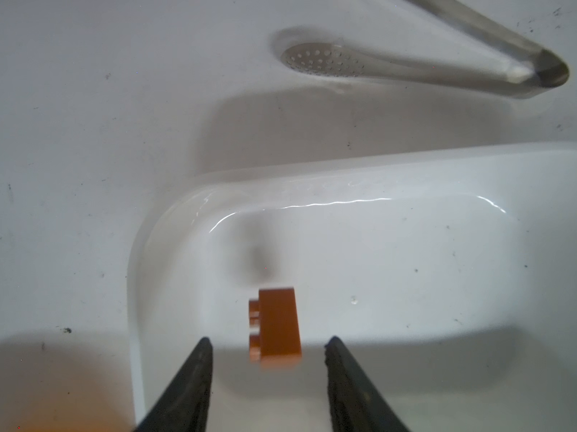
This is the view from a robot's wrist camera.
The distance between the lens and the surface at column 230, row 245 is 17.0 cm.
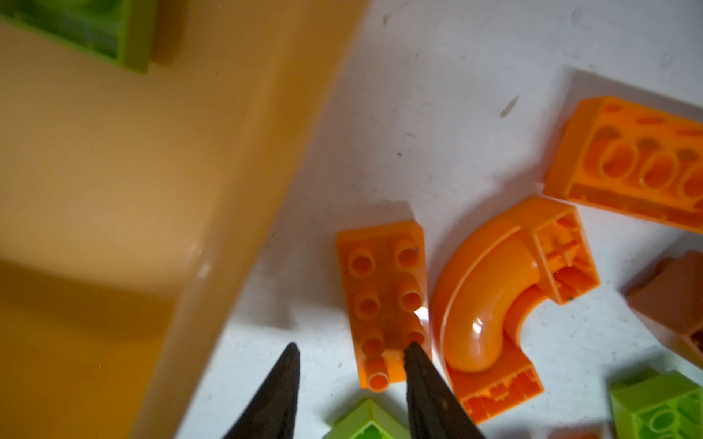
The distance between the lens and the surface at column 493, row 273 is 9.2 cm.
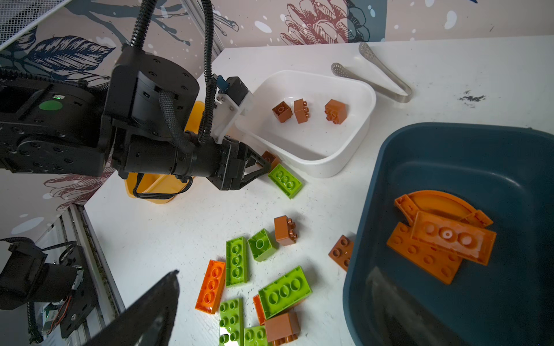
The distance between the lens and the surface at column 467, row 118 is 28.4 cm.
